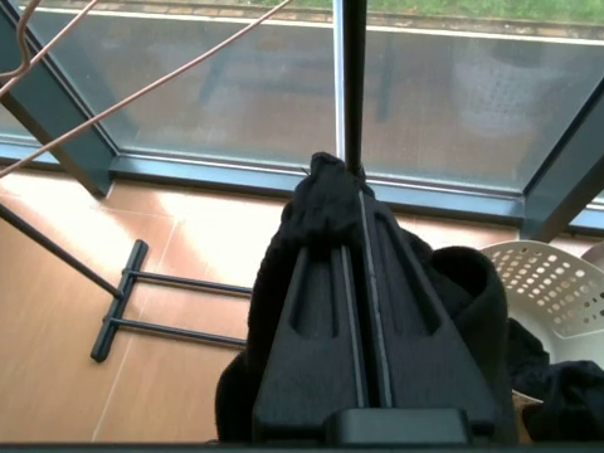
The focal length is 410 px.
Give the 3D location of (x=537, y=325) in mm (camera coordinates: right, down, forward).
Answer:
(676, 282, 1126)

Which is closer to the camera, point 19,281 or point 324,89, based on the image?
point 324,89

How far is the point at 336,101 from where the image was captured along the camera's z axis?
1.098 m

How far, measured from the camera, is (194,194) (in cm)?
145.1

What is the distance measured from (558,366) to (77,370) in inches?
49.78

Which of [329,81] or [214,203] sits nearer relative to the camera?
[329,81]

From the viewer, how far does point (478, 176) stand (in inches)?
49.73

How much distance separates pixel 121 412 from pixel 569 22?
142.8cm

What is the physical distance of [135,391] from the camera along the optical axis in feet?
3.795

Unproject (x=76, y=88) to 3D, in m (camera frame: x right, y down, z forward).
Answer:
(-0.684, -0.419, 1.257)

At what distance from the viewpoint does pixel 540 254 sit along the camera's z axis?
973 millimetres

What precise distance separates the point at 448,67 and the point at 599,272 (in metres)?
0.588

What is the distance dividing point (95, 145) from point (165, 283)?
53.1cm

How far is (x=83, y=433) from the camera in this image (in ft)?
3.661

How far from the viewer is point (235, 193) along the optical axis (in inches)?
56.52

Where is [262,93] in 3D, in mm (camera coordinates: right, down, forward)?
(-106, -365, 1123)

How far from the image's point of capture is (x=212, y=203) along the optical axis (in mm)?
1428

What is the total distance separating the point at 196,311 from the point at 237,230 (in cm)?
28.9

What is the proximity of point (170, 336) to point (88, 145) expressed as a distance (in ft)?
2.251

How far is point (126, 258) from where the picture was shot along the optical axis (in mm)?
1358

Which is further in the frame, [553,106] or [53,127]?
[53,127]
